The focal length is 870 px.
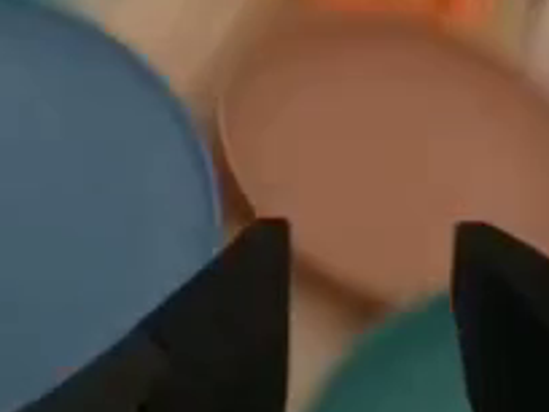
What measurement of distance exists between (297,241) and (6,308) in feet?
0.401

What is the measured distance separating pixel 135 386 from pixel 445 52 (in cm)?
44.5

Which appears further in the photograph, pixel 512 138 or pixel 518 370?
pixel 512 138

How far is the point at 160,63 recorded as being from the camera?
42.3 centimetres

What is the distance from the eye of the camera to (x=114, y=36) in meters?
0.394

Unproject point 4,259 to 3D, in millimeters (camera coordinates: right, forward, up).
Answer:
(-97, 321, -19)

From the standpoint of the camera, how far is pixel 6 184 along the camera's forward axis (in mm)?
343

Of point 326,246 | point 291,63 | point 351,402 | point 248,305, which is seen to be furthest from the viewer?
point 291,63

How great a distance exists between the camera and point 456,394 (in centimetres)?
34.0

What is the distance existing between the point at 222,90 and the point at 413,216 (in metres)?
0.107

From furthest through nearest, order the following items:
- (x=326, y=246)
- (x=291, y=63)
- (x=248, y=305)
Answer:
(x=291, y=63) > (x=326, y=246) > (x=248, y=305)

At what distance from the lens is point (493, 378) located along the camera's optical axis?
0.091 meters

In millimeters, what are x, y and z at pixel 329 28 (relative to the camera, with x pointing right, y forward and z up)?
(30, 467, 97)

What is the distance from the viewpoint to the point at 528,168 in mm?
440

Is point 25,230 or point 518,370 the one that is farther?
point 25,230

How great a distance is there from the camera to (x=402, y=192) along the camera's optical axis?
0.406m

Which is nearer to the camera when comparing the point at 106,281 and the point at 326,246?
the point at 106,281

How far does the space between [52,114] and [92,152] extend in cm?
2.6

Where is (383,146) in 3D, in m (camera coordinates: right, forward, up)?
(0.053, 0.423, 0.029)

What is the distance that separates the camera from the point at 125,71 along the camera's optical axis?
1.274 feet

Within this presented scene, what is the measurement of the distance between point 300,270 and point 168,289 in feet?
0.200

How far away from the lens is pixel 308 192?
1.285 feet

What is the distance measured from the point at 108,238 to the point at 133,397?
280mm
